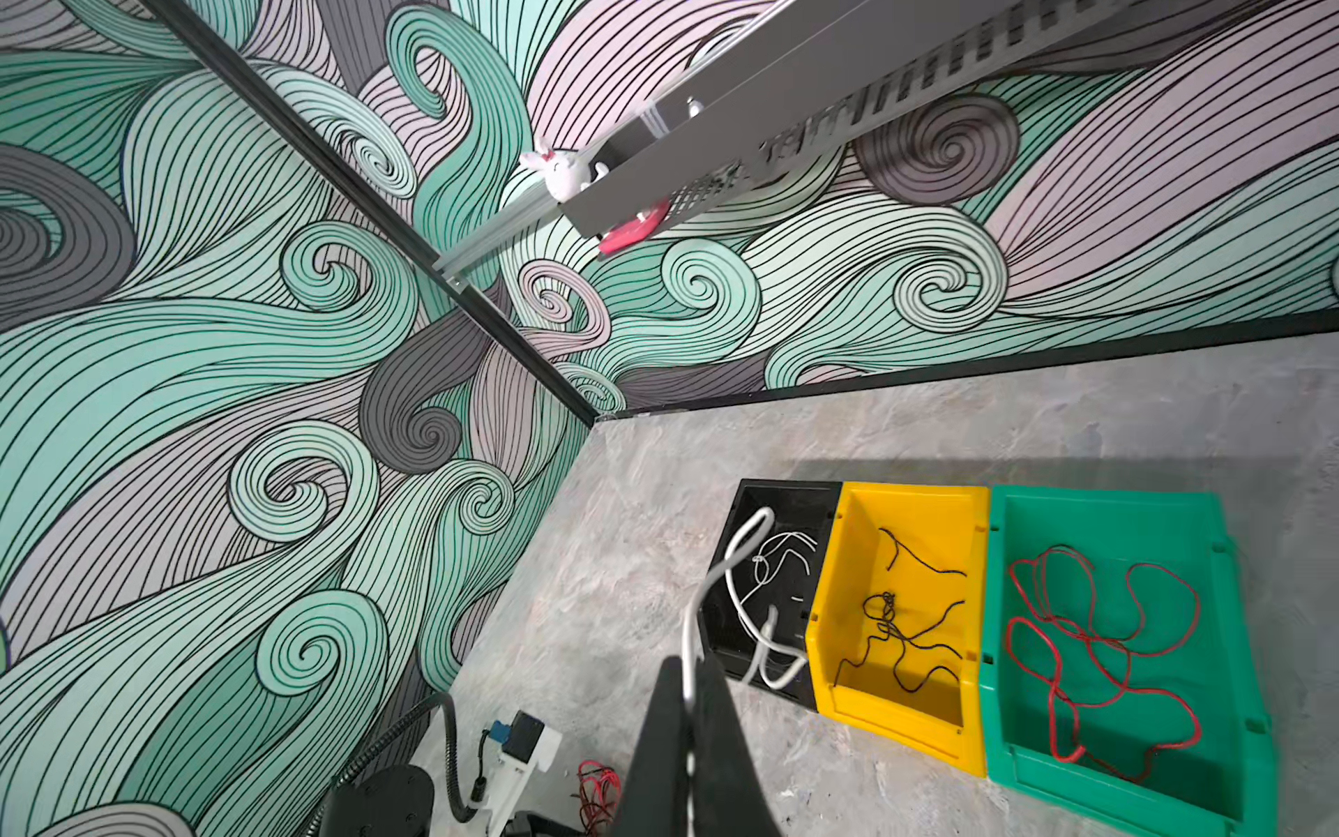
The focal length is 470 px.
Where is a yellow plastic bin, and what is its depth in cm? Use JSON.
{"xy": [936, 521], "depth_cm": 41.8}
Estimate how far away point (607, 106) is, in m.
0.506
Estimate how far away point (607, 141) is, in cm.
48.9
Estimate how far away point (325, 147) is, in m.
0.710
